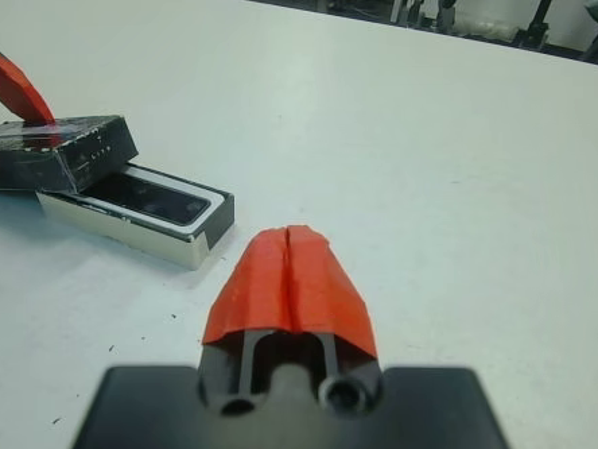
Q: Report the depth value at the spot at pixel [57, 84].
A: 15.6 in
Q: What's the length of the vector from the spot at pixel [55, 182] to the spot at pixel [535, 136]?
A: 15.0 in
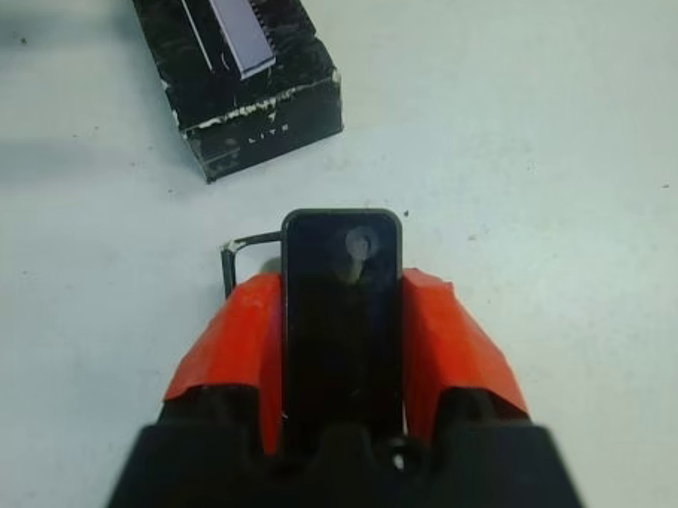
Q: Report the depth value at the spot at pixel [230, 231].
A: 6.1 in
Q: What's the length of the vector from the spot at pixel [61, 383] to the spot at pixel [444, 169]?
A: 5.8 in
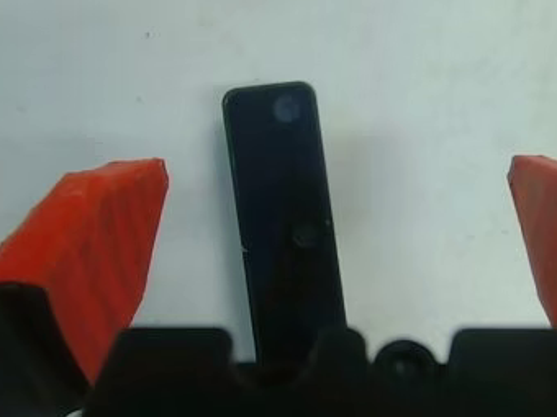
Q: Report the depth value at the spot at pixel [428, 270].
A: 6.1 in
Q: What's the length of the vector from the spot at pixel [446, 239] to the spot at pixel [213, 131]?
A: 3.2 in
